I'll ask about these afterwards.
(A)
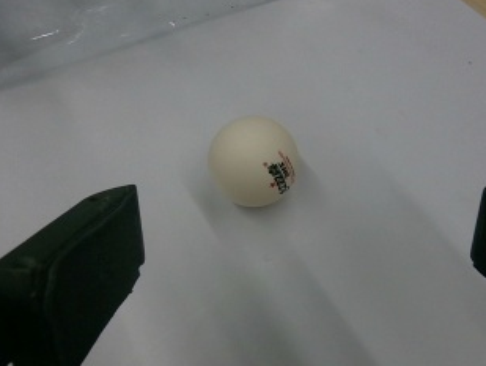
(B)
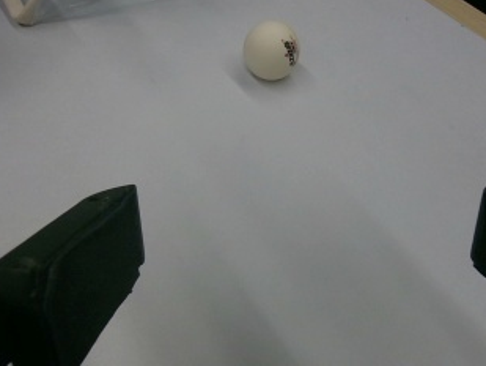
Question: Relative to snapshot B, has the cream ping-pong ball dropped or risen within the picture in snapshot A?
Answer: dropped

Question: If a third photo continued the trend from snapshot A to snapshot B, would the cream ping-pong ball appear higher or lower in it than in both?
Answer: higher

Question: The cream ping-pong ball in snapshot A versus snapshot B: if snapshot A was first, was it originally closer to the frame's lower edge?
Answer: yes

